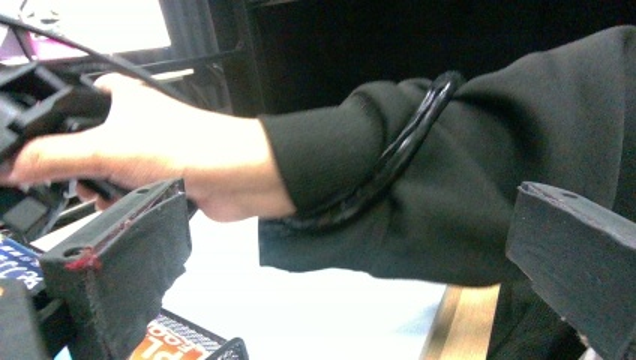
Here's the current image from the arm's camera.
1. Tell me which of pixel (75, 279) and pixel (140, 101) sits nearer to the lens.
Pixel (75, 279) is closer.
2. What distance is there between pixel (140, 101) and pixel (75, 279)?
About 14.8 cm, straight-line.
3. Camera-to-pixel (39, 155) range?
Close to 15.7 cm.
4. Find the depth of pixel (8, 179).
16.4 cm.
5. depth of pixel (45, 113)
That's 15.8 cm.
